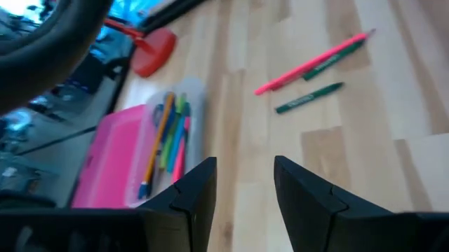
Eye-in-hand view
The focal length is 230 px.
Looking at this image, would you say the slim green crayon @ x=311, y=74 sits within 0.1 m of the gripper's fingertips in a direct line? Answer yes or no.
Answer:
no
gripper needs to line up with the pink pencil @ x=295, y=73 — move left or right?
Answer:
right
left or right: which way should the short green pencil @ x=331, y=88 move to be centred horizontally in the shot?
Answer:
left
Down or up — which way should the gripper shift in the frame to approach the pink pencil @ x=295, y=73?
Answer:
up
